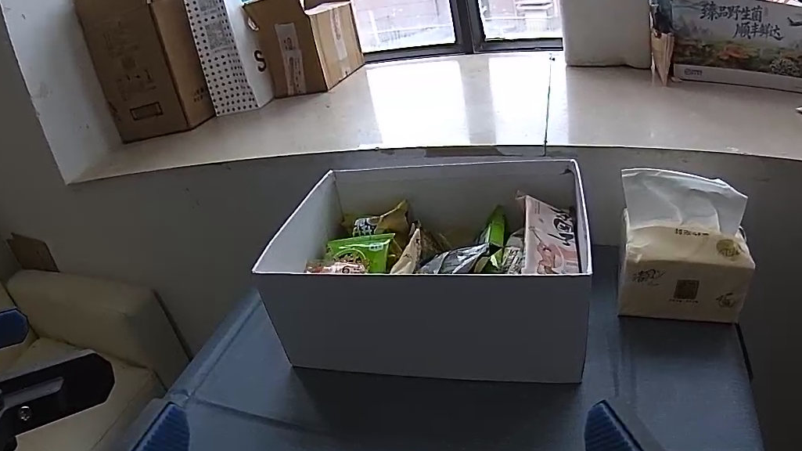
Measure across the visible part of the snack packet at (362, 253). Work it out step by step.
True size ≈ 7.1 cm
Edges: (326, 253), (389, 253)
Apparent size = 389 − 326 = 63 px
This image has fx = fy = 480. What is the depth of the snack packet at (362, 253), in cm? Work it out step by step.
Depth = focal length × true size / apparent size = 480 × 7.1 / 63 = 54.1 cm
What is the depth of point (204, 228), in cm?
75.9
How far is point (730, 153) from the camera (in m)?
0.417
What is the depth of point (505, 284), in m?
0.347
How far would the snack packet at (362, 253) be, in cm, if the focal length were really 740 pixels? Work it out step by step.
Depth = focal length × true size / apparent size = 740 × 7.1 / 63 = 83.4 cm
